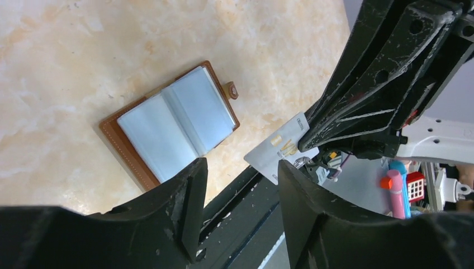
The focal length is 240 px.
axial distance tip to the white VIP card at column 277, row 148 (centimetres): 3.3
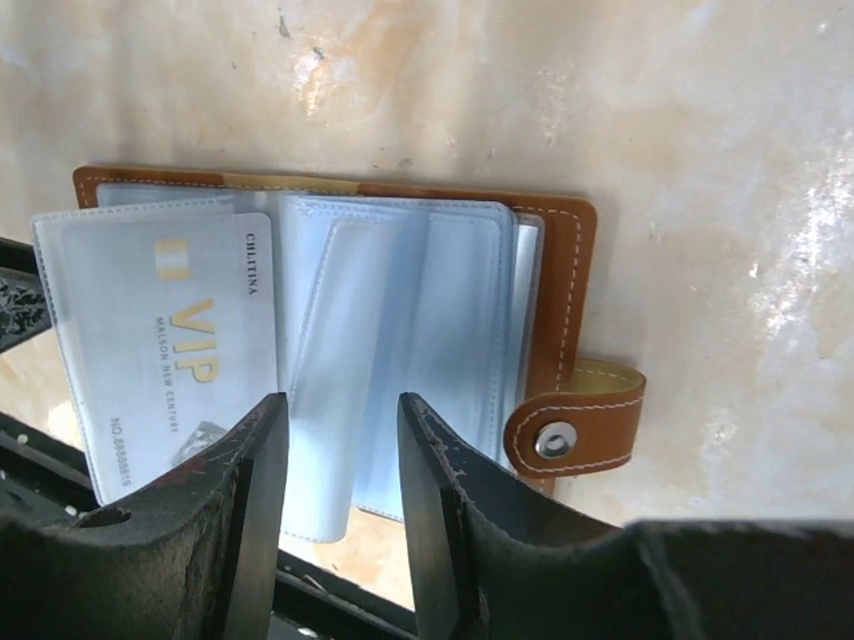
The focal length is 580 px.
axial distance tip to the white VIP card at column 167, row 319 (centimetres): 2.3
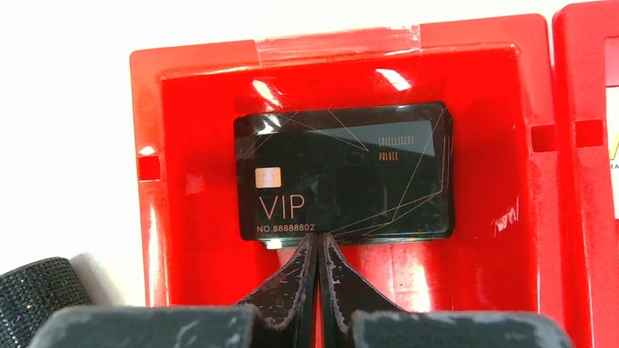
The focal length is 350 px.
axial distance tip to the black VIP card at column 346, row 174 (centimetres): 1.7
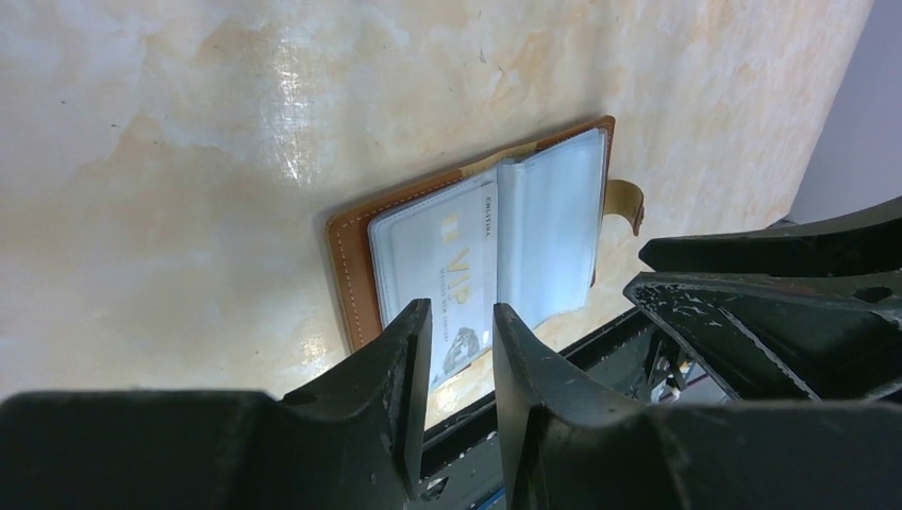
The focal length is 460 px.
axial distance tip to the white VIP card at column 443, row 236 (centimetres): 4.0
